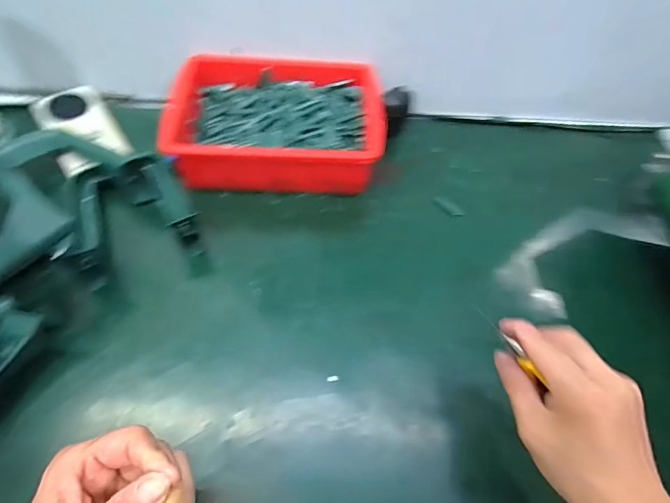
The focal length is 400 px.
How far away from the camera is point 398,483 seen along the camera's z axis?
12.93 inches

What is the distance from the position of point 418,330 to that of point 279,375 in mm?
144

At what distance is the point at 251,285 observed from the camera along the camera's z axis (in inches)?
16.76

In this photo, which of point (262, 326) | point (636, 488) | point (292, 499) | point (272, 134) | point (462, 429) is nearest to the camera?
point (636, 488)

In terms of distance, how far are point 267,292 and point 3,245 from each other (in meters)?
0.229

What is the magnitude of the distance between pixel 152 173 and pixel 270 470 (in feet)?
1.158

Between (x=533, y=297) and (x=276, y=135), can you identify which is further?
(x=276, y=135)

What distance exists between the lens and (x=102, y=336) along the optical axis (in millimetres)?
388

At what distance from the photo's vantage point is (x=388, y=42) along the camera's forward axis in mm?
696

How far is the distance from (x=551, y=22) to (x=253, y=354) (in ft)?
1.881

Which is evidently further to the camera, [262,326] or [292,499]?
[262,326]

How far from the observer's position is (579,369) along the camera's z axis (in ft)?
0.822

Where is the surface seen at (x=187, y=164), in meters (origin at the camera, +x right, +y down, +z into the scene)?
(-0.176, -0.104, 0.474)

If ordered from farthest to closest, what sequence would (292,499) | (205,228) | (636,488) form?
(205,228) > (292,499) > (636,488)

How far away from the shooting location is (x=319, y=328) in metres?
0.401

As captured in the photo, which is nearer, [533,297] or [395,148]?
[533,297]

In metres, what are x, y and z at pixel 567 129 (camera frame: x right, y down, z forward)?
(0.325, -0.170, 0.557)

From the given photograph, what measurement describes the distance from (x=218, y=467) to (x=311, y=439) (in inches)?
3.13

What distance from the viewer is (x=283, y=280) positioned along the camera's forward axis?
42.9 centimetres

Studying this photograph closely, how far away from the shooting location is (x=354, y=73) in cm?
54.3

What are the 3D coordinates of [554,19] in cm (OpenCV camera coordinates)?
(29.4, -31.2, 53.5)

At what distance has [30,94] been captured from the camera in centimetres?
55.3

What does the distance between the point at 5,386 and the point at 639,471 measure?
469mm
